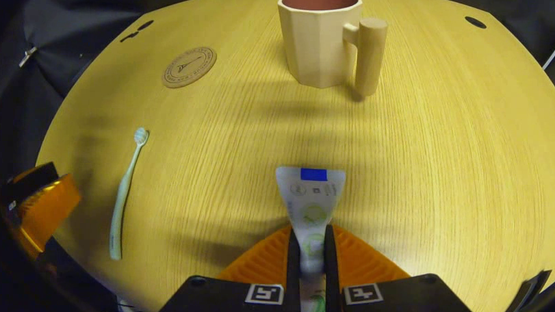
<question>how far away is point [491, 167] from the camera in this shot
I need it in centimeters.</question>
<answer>It's about 13.8 cm away.</answer>
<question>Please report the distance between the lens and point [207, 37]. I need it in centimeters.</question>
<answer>Maybe 31.9 cm.</answer>
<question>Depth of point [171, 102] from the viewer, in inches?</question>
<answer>Point [171, 102] sits about 10.1 in away.</answer>
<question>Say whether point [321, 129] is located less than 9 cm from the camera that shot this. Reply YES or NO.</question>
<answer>NO</answer>
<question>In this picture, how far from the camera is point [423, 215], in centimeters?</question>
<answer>Point [423, 215] sits about 14.2 cm away.</answer>
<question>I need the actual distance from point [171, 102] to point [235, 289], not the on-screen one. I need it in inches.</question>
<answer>It's about 10.2 in.</answer>
